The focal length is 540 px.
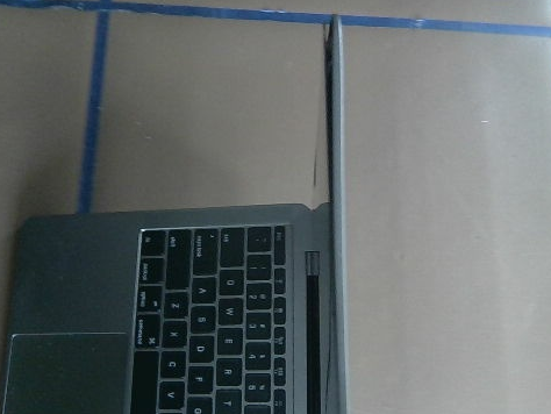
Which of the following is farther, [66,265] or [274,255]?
[66,265]

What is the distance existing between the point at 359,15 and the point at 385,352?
292mm

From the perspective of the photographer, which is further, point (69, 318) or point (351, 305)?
point (351, 305)

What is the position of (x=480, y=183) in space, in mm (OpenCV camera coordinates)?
(174, -20, 451)

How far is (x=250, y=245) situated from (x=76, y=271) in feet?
0.40

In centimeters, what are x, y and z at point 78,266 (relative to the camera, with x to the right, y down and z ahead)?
(-13.2, 4.0, 36.8)

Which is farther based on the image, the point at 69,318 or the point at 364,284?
the point at 364,284

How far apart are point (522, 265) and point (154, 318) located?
0.967 feet

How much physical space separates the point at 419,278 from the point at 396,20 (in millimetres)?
233

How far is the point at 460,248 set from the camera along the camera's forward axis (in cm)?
43.2

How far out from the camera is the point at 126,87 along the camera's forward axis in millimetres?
442

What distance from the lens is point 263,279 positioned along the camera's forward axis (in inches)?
13.17

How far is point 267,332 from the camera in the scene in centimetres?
32.4

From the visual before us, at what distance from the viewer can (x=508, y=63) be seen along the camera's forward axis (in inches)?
19.18

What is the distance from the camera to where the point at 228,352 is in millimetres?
325

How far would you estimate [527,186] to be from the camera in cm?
45.4

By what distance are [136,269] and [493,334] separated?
27.5cm

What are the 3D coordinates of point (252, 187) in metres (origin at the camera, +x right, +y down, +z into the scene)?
(-0.018, -0.015, 0.429)

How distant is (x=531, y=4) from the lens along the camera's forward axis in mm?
509

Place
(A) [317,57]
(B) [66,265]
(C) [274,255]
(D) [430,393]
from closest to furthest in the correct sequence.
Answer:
(C) [274,255], (B) [66,265], (D) [430,393], (A) [317,57]

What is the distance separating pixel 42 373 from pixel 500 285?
34.2 cm

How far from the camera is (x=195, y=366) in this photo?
0.33 m

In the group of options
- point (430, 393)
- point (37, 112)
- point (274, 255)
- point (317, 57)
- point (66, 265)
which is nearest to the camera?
point (274, 255)
